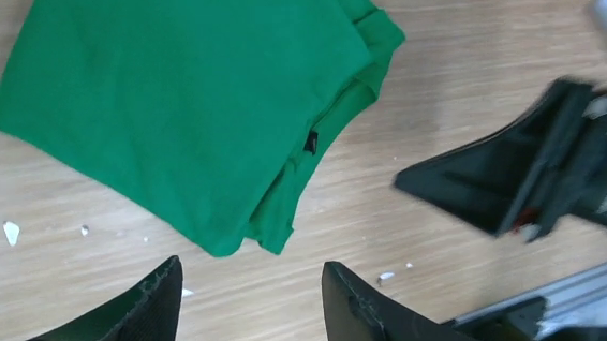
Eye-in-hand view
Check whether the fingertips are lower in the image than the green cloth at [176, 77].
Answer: yes
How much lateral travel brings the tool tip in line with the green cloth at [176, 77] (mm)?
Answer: 56 millimeters to the left
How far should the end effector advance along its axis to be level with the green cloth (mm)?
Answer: roughly 175 millimeters
